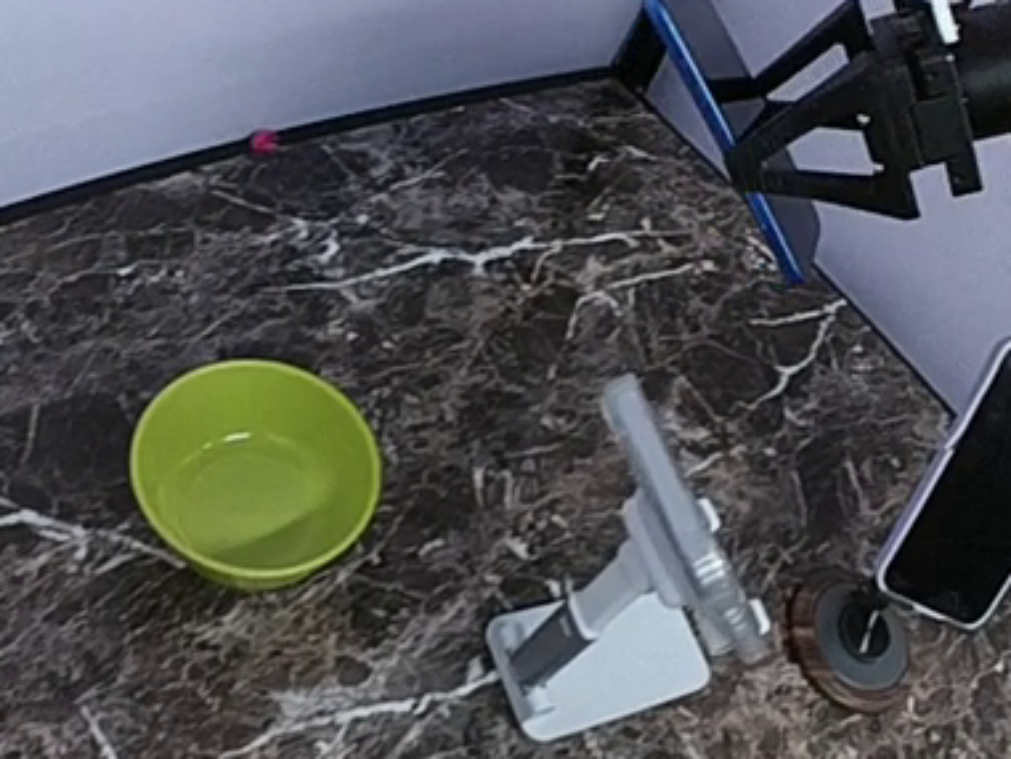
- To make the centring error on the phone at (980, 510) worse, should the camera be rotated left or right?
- Left
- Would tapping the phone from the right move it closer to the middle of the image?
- Yes
